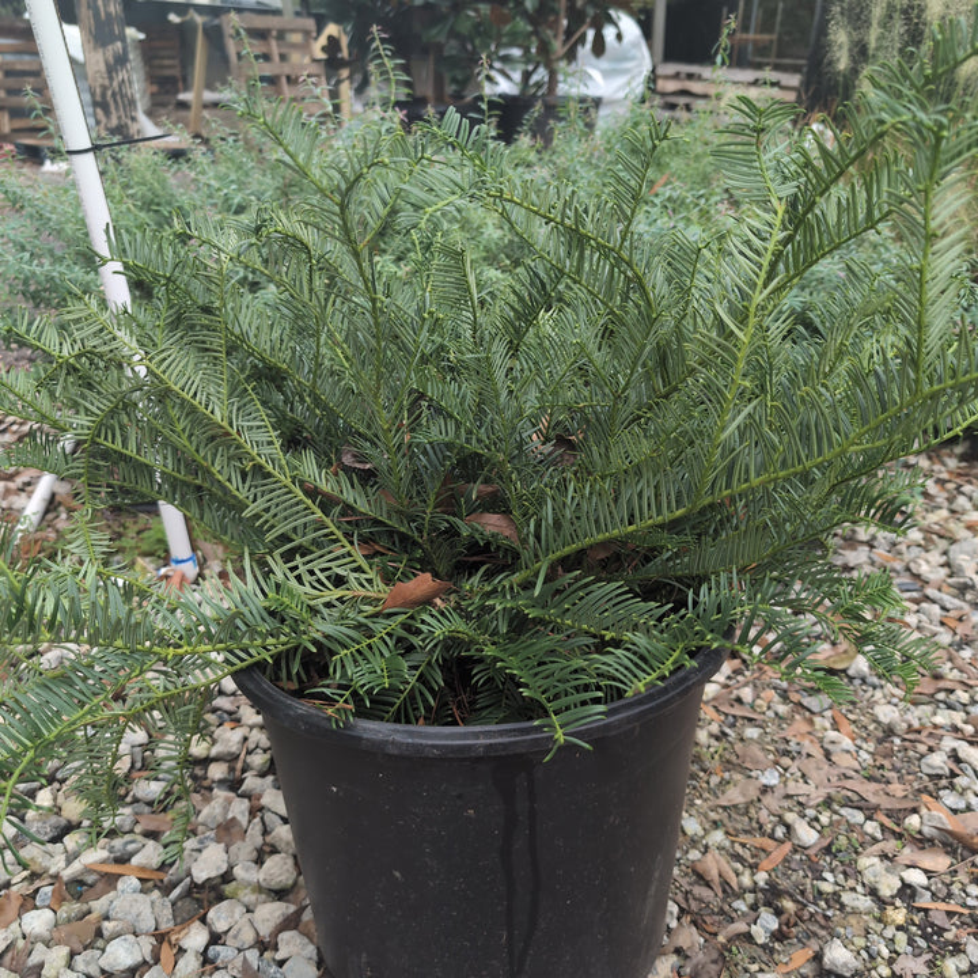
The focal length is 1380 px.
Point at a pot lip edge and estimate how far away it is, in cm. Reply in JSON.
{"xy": [477, 732], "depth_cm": 73.0}
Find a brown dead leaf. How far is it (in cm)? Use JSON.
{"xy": [125, 870], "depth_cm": 99.6}
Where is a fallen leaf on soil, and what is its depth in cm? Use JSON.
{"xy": [878, 793], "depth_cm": 106.7}
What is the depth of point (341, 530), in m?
0.798
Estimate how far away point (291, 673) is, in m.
0.776
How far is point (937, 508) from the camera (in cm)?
145.1
